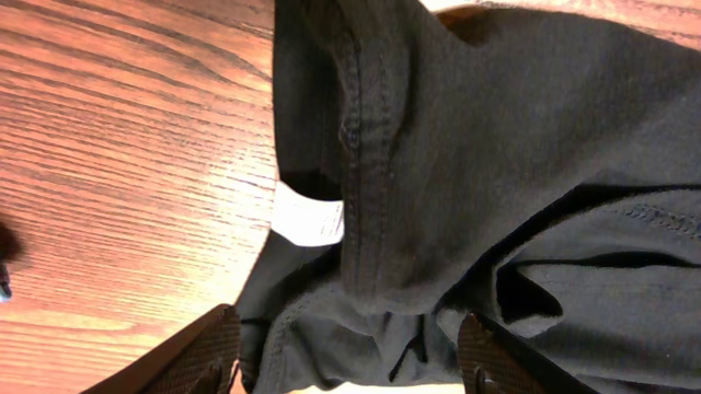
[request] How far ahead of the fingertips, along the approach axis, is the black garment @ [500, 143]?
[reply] 4.8cm.
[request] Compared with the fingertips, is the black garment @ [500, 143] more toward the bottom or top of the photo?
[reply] Top.
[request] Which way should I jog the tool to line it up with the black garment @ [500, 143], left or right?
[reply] Right.
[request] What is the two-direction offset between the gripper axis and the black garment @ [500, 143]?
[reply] Right by 5.2cm, then up by 3.5cm.
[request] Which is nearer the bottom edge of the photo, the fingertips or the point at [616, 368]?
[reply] The point at [616, 368].
